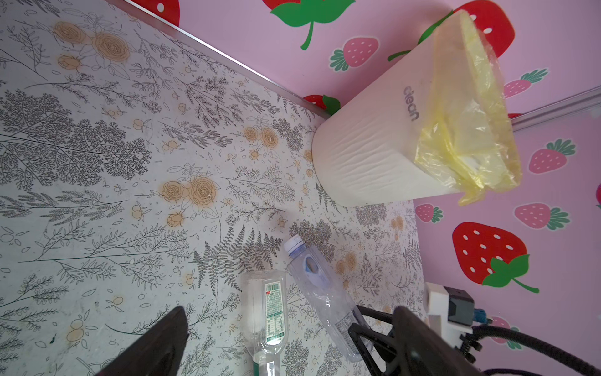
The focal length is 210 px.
(1) Which one's nearer, the spot at pixel 495,278 or the spot at pixel 47,45?
Solution: The spot at pixel 47,45
(2) Which one's nearer, the spot at pixel 221,331 or the spot at pixel 65,133?
Solution: The spot at pixel 65,133
(3) Which one's nearer, the spot at pixel 274,149 or the spot at pixel 57,185?
Solution: The spot at pixel 57,185
(4) dist the spot at pixel 57,185 to the spot at pixel 221,331 (centimetres)?
Solution: 26.7 centimeters
(5) Report the point-to-point distance between the spot at pixel 403,299 and the spot at pixel 65,133. Use centimetres.
Solution: 77.8 centimeters
(6) How far would I have to move to get from the spot at pixel 495,278 to the spot at pixel 274,149 in a straight line (centimetres)?
Solution: 72.8 centimeters
(7) Let me know the depth of the spot at pixel 403,299. Use centimetres.
Solution: 61.1 centimeters
